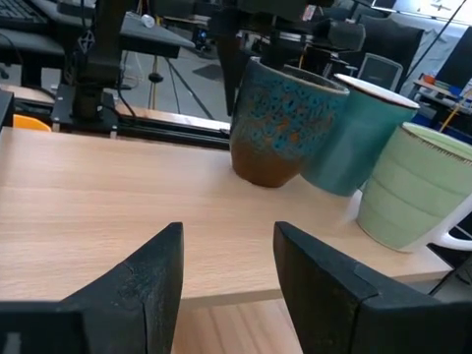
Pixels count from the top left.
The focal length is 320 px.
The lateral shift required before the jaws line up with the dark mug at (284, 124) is 63 mm right.
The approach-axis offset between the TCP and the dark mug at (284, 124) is 191 mm.
